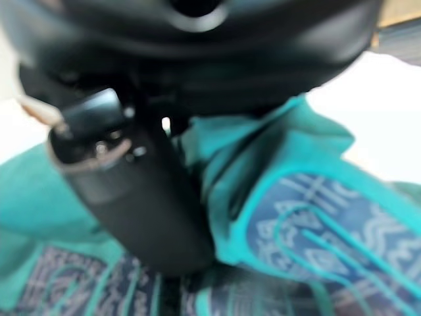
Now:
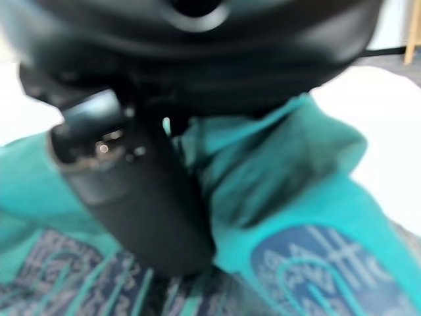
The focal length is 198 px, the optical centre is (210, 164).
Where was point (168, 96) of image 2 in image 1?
on the gripper
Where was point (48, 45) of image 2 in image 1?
on the gripper
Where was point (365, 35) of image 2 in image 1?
on the gripper
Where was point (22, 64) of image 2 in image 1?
on the gripper
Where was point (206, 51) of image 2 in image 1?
on the gripper
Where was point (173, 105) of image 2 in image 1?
on the gripper
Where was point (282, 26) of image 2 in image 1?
on the gripper
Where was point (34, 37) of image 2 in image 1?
on the gripper
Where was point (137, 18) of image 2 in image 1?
on the gripper
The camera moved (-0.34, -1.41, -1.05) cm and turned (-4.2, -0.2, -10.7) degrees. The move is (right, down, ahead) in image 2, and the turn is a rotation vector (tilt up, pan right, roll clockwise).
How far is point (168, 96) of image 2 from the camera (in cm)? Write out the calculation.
Same point in image 1: it moves with the camera, so can't triangulate
Estimated depth ~ 6.5 cm
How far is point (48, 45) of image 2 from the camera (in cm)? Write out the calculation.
Same point in image 1: it moves with the camera, so can't triangulate
Estimated depth ~ 5.3 cm
